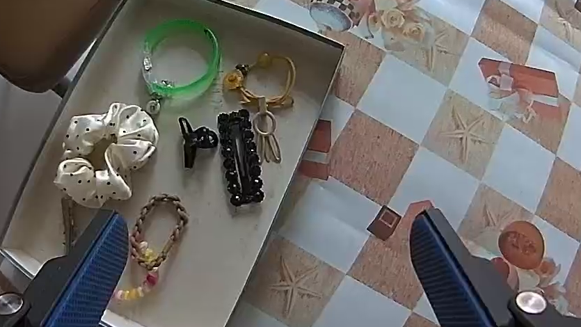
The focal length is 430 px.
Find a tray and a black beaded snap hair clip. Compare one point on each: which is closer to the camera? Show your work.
Tray: pixel (180, 321), depth: about 31.8 cm
Black beaded snap hair clip: pixel (234, 126), depth: about 36.6 cm
Depths: 31.8 < 36.6
Answer: tray
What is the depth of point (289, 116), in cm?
37.1
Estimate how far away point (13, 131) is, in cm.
100.0
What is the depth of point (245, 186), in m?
0.344
